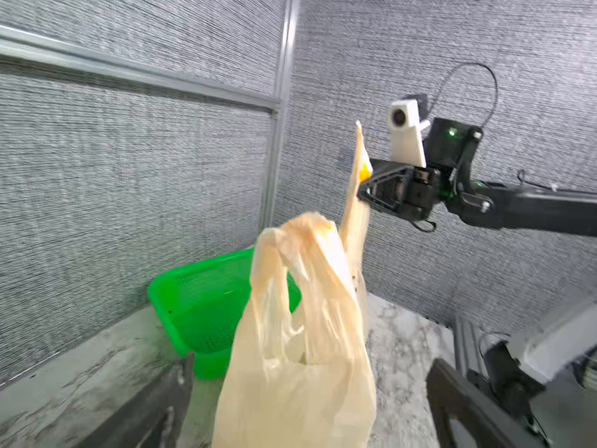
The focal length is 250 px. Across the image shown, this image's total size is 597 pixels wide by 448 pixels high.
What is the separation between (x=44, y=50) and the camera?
33.5 centimetres

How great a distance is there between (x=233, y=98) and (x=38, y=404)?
658 millimetres

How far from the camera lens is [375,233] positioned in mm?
823

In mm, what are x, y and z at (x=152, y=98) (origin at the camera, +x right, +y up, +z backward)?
(-291, 233, -508)

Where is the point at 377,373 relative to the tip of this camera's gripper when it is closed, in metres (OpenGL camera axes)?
(0.172, -0.256, -0.445)

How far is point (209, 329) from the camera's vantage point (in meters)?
0.554

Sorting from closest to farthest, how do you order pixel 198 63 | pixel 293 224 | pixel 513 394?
pixel 293 224 < pixel 513 394 < pixel 198 63

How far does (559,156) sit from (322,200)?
614 mm

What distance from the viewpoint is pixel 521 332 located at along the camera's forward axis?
1.431 ft

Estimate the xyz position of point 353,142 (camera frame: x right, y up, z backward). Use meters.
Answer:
(0.175, 0.237, -0.785)

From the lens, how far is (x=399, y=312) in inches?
29.12

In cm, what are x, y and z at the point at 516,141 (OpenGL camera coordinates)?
(53.9, 19.1, -60.7)

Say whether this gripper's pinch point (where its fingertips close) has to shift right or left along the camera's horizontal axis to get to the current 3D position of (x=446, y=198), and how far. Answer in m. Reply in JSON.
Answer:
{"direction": "right", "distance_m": 0.223}

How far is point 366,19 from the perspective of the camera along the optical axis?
2.255 feet

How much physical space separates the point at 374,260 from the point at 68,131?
80.9 cm

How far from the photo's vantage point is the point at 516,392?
16.49 inches

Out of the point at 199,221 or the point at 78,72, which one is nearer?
the point at 78,72

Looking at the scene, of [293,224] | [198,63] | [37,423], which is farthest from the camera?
[198,63]

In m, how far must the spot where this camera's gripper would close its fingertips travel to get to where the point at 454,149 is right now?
0.378

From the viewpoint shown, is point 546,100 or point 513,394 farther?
point 546,100

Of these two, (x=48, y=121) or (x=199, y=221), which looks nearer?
(x=48, y=121)

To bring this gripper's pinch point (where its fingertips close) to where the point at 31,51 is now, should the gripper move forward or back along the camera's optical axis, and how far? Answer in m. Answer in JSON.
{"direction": "forward", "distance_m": 0.232}

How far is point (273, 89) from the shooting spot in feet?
2.650

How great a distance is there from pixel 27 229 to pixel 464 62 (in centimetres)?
94.9

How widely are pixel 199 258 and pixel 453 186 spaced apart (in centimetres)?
67.0

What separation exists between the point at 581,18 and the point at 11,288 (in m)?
1.166

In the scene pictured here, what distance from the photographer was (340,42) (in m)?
0.730
